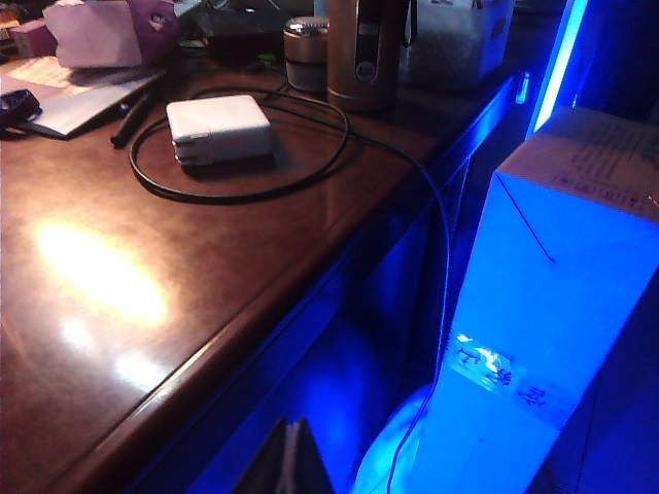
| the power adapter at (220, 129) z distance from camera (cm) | 38.3 |
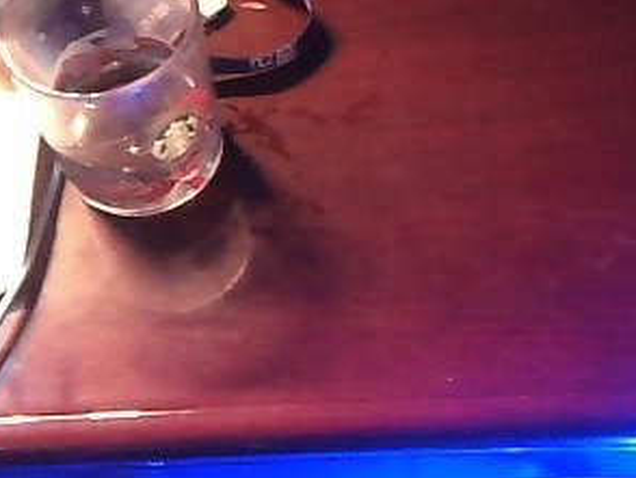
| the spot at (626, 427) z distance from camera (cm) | 38.7 |
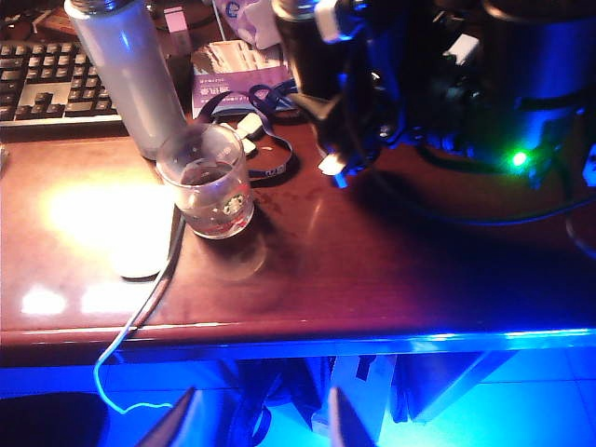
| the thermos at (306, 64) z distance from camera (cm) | 30.7 |
